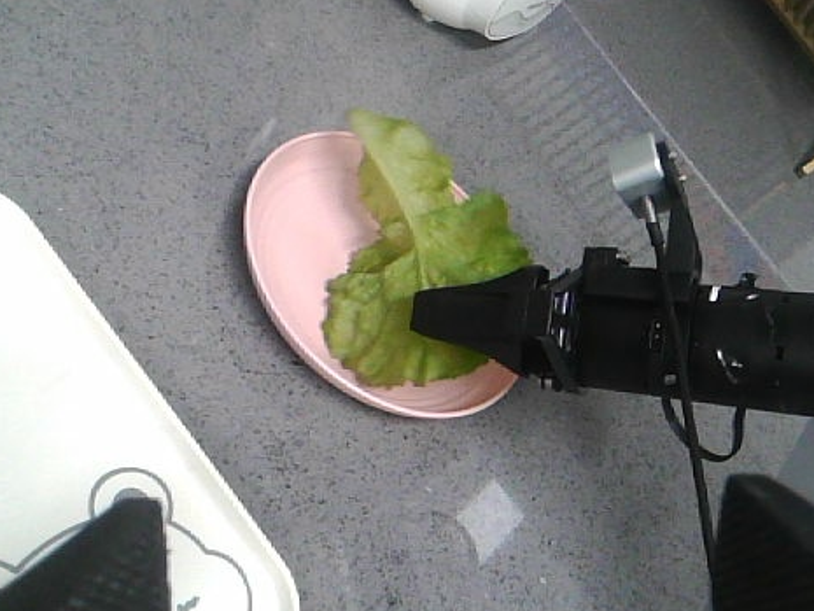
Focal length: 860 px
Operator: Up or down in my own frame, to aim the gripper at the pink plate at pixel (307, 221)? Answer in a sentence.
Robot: In the gripper's own frame, pointing straight at the pink plate at pixel (307, 221) requires the gripper to move down.
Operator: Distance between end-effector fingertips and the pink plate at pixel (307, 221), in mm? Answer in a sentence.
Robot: The distance separating the pink plate at pixel (307, 221) from the fingertips is 416 millimetres.
